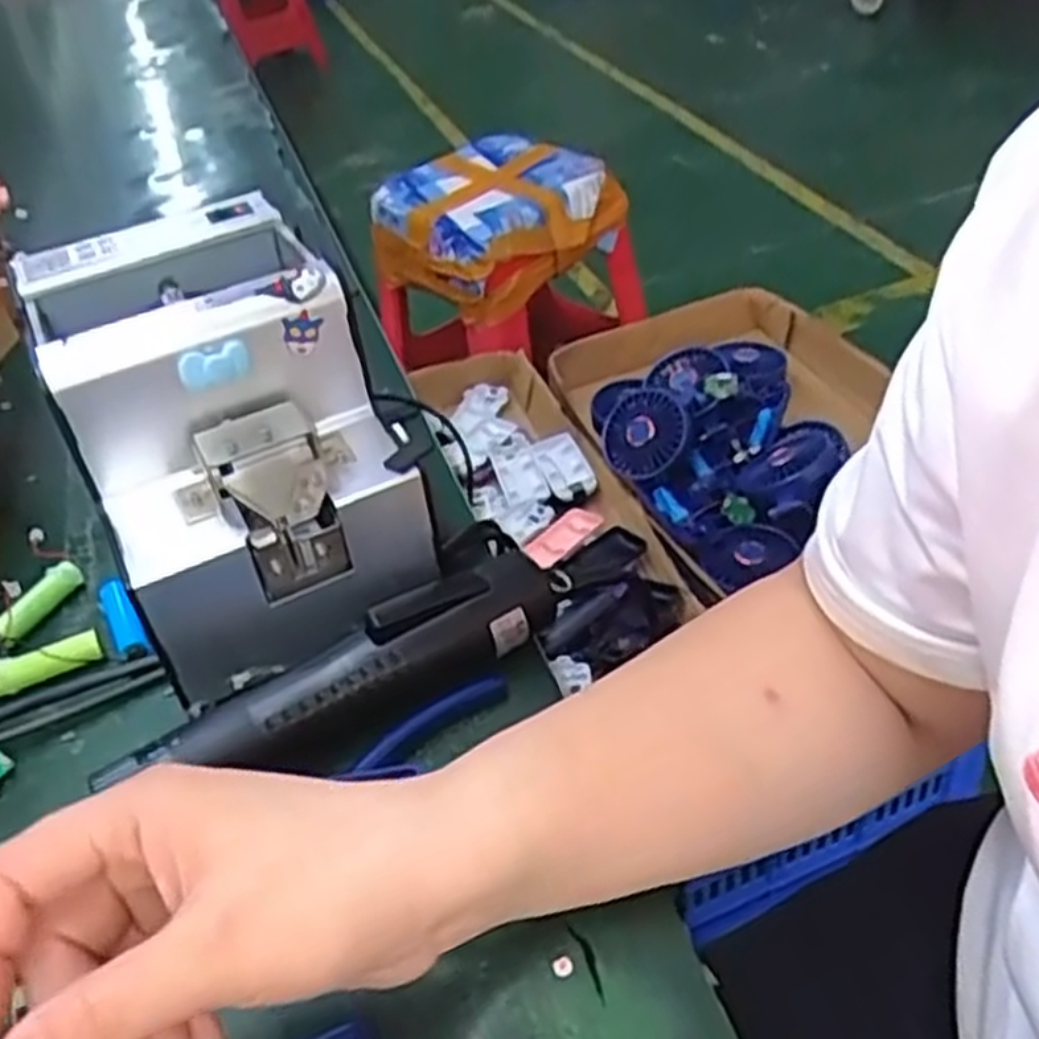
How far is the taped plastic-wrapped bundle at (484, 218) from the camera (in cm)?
149.1
